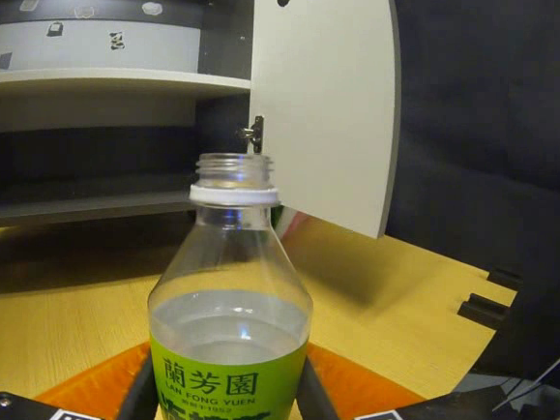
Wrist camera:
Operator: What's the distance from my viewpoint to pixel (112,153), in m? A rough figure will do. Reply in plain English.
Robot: From the lens, pixel (112,153) is about 0.53m away.
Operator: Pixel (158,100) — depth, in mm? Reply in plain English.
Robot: From the viewpoint of this photo, pixel (158,100) is 554mm away.
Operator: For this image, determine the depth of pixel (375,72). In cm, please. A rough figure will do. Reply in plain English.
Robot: Pixel (375,72) lies at roughly 27cm from the camera.
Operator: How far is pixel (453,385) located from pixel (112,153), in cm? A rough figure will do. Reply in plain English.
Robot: The 3D distance between pixel (453,385) and pixel (112,153) comes to 68cm.
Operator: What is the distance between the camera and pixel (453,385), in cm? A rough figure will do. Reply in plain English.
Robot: Measured from the camera, pixel (453,385) is 24cm away.
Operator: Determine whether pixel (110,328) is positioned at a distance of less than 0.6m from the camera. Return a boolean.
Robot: True
